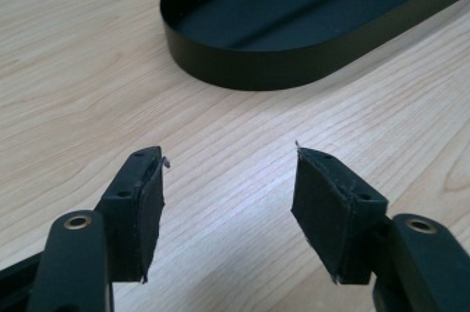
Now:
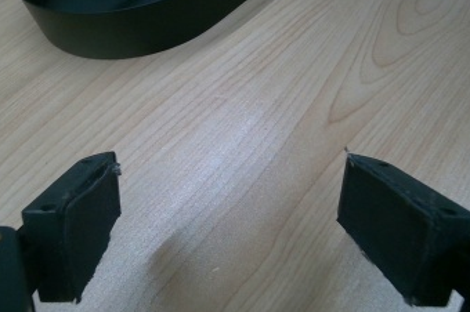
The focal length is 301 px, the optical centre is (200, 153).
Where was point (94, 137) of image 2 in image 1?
[213, 156]
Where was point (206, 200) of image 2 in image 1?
hidden
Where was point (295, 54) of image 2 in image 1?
[411, 116]
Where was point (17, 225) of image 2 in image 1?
hidden
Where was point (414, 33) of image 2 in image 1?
out of view
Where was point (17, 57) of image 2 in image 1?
[146, 71]
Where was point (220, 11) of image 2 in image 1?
[339, 63]
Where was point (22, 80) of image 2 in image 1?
[150, 93]
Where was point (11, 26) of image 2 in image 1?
[143, 44]
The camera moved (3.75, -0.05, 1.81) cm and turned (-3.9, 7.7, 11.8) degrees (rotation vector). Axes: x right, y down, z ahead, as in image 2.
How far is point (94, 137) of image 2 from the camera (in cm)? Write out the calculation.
In image 1: (213, 156)
Lens distortion: small
Corrected for the turn = (213, 156) rotated by (3.9, -7.7, -11.8) degrees = (171, 137)
Shift in x = 171 - 94 = 77 px
Pixels from centre = 171 - 200 = -29 px
Depth = (focal length * move right - pixels from centre * move ahead) / shift = (301 * 3.75 - (-29) * 1.81) / 77 = (1128.75 - (-52.49)) / 77 = 1181.24 / 77 = 15.3 cm
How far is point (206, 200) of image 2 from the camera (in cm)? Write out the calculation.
In image 1: hidden, so can't triangulate
Depth by eye ≈ 12.9 cm
